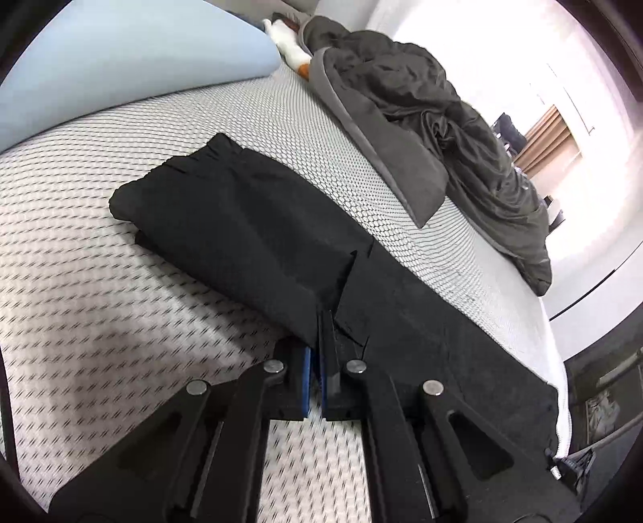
The picture puts the surface at (x=182, y=196) at a depth of 5.6 inches.
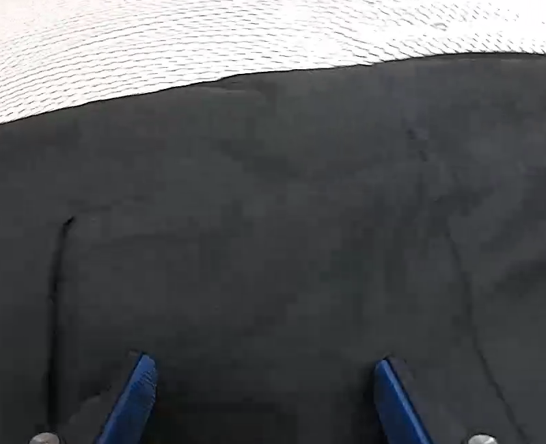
The picture puts the surface at (x=527, y=104) at a depth of 7.0 inches.
